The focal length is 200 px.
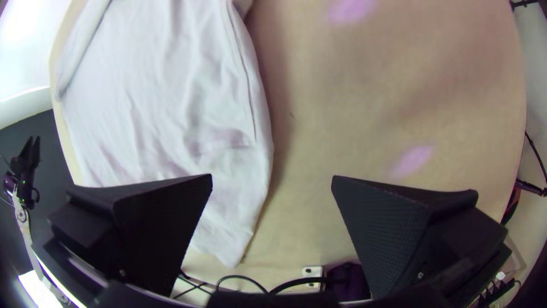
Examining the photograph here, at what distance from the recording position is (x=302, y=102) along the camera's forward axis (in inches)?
5.74

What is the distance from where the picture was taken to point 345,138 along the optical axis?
14.4 centimetres

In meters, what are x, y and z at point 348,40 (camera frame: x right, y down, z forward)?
(0.054, -0.065, 0.123)

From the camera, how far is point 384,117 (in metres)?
0.13

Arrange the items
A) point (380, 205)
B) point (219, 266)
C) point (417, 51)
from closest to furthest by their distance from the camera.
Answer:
point (380, 205)
point (417, 51)
point (219, 266)

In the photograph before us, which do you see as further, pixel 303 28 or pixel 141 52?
pixel 141 52

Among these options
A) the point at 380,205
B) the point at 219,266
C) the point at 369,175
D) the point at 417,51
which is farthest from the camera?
the point at 219,266

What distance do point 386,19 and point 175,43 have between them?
0.610 ft

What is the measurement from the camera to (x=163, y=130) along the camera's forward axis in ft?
0.64

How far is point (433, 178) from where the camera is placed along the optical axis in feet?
0.42

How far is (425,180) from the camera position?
0.13 meters

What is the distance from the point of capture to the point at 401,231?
0.154ft

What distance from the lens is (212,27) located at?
0.14m

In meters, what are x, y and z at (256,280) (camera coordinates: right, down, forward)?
(-0.024, 0.232, 0.235)

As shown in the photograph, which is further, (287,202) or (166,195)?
(287,202)

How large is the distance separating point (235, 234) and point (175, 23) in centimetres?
24.3

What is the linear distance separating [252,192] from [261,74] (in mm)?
108

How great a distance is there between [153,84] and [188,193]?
6.24 inches

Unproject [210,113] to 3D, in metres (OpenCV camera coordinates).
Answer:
(-0.056, -0.015, 0.171)

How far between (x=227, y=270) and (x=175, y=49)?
1.026 feet

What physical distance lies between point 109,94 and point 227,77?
0.710 ft

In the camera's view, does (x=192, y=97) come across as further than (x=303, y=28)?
Yes

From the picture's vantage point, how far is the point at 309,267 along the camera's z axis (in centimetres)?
19.5
